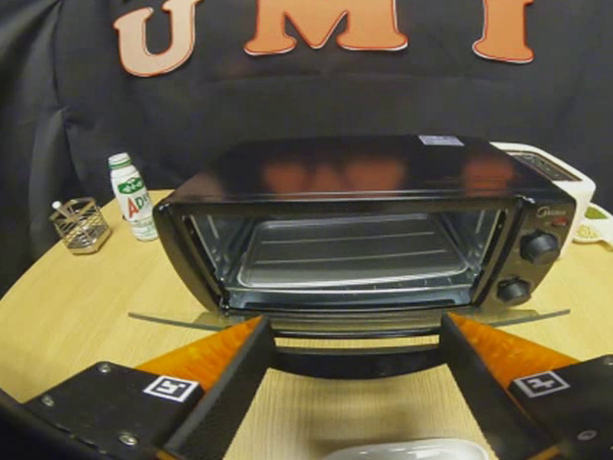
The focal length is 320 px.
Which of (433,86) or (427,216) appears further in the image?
(433,86)

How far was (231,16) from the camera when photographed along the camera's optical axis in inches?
25.85

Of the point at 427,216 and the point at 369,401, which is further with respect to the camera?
the point at 427,216

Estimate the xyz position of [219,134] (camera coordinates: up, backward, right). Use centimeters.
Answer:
(31.2, -88.0, -25.9)

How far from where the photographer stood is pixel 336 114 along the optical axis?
0.793 m

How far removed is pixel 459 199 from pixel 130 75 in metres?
1.025

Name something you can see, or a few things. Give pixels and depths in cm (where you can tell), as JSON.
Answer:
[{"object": "wire holder", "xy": [81, 226]}, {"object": "white appliance", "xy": [556, 175]}, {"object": "small white bottle", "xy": [133, 196], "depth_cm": 51.3}, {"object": "toaster oven", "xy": [358, 232], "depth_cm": 38.9}]

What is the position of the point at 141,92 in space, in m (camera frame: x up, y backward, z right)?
(0.466, -0.822, -0.529)

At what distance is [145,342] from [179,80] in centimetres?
80.5

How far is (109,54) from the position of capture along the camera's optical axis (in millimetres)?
742

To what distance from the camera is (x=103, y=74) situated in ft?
2.577

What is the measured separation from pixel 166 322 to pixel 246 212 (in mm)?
229

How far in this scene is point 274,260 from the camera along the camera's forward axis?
1.140 feet

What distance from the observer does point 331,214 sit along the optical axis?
234mm

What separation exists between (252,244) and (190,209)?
0.465 ft

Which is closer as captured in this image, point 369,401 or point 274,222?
point 369,401

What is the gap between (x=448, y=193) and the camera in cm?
22.2

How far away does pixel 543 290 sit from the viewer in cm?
31.9
